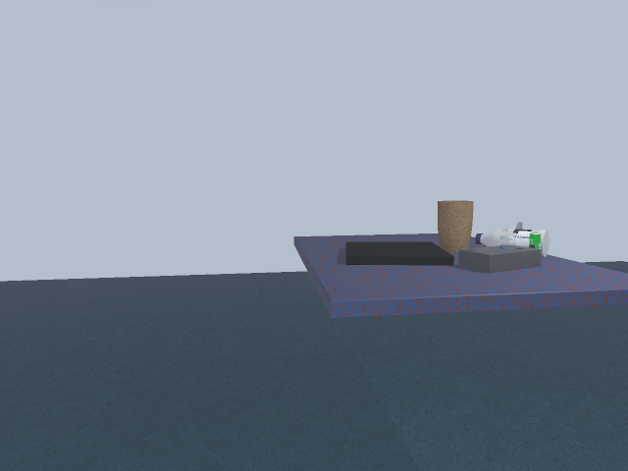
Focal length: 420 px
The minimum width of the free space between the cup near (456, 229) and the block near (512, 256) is 13.8 cm.
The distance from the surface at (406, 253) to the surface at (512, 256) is 22.6 cm.
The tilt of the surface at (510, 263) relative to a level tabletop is 90 degrees.
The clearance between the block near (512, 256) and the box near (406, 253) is 1.5 cm.
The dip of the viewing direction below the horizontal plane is 7 degrees.
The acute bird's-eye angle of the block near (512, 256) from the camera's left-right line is 26 degrees.
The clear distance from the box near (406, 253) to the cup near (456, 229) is 1.5 cm.
